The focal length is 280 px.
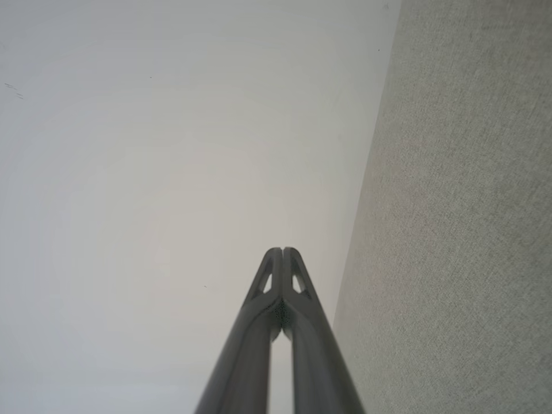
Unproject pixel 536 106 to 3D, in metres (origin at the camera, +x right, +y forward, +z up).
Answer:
(0.120, 0.128, 0.047)

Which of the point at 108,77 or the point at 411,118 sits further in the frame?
the point at 108,77

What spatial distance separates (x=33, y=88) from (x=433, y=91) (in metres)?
0.62

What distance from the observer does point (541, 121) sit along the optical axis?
0.12 m

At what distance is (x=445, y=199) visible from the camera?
0.19 m

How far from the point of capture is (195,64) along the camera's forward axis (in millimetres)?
536

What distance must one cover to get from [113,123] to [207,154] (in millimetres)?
178

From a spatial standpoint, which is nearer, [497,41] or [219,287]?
[497,41]

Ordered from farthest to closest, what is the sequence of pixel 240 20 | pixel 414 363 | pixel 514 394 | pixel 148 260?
pixel 148 260 > pixel 240 20 > pixel 414 363 > pixel 514 394

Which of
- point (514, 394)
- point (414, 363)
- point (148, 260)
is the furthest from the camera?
point (148, 260)

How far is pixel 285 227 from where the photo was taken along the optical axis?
681 millimetres

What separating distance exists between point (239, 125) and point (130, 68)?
0.693 feet

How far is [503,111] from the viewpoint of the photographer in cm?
14.6

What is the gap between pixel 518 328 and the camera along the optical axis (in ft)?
0.43

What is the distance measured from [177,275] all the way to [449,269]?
1.950 feet

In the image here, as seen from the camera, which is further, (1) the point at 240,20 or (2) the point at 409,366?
(1) the point at 240,20

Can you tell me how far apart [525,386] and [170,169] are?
1.965 ft

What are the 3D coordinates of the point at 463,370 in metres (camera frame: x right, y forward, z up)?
(0.119, 0.167, -0.103)

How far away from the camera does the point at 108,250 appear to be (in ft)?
2.05

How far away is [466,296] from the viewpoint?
0.17 m

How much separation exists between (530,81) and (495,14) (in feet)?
0.17

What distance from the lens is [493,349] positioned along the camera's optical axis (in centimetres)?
14.5

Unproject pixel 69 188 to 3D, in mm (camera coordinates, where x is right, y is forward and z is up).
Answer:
(-410, 566, 36)
